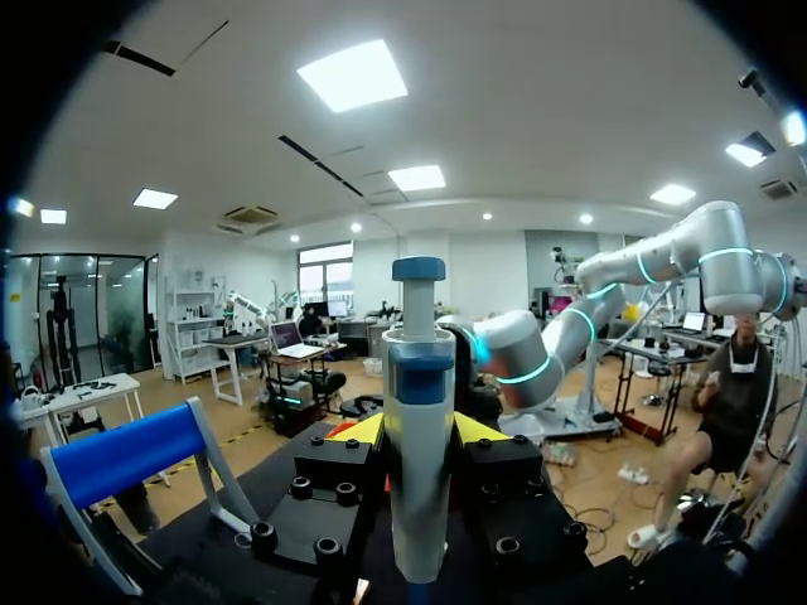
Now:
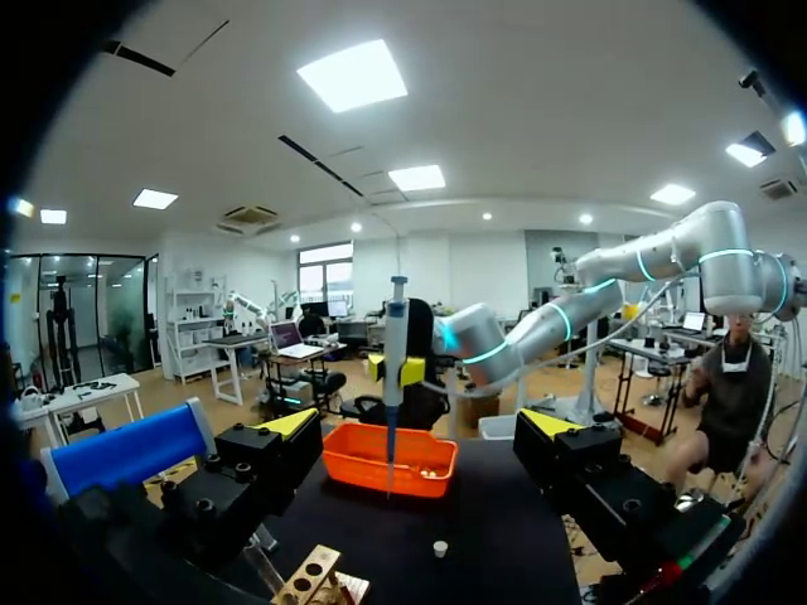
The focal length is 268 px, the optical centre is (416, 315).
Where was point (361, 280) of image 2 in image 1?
[361, 280]
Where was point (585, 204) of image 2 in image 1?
[585, 204]
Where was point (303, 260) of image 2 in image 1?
[303, 260]
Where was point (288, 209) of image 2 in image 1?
[288, 209]
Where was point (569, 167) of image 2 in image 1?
[569, 167]
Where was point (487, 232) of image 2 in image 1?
[487, 232]
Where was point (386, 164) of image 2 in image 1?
[386, 164]
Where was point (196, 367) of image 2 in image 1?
[196, 367]
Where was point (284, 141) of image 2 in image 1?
[284, 141]
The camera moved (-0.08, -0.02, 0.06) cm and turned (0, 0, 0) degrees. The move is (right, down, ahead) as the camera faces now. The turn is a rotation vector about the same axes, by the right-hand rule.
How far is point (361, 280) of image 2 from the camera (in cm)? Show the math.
In image 1: (361, 280)
Lens distortion: small
With the camera's turn undone = (361, 280) rotated by (0, 0, 0) degrees = (361, 280)
Parallax in x = 361 - 361 = 0 px, too small to triangulate
Depth by eye ≈ 568.3 cm
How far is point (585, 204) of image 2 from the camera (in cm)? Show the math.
In image 1: (585, 204)
Lens distortion: too large to triangulate
Depth by eye ≈ 322.3 cm
